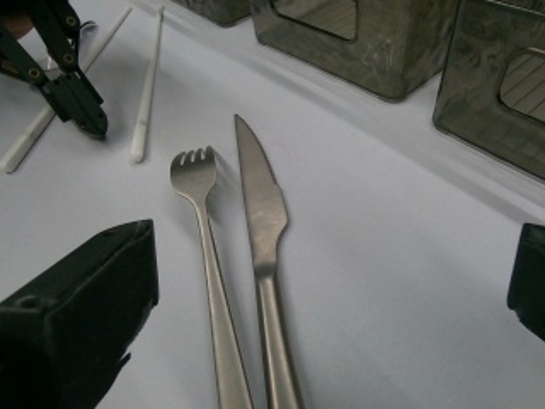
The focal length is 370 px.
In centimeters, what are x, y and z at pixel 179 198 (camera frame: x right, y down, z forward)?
(-5.1, -0.3, 20.9)

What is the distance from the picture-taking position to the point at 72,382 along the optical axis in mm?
62

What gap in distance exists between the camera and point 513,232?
6.52 inches

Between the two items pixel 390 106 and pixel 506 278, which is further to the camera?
pixel 390 106

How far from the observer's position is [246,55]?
0.988 ft

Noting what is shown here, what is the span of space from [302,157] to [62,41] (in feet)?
0.530

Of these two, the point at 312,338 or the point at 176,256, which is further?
the point at 176,256

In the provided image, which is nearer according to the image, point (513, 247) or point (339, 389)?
point (339, 389)

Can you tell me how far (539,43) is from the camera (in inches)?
5.88

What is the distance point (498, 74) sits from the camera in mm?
171

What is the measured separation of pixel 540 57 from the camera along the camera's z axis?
152 mm

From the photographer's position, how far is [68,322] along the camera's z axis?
2.42 inches

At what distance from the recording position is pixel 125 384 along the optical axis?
149 millimetres

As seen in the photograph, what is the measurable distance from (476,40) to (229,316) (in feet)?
0.564

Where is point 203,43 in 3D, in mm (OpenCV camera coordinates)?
(-59, -140, 324)

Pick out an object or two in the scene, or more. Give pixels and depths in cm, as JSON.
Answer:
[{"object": "steel fork", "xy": [205, 237], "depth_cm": 18.3}]

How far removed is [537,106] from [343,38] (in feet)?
0.417

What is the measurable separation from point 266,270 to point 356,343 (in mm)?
51
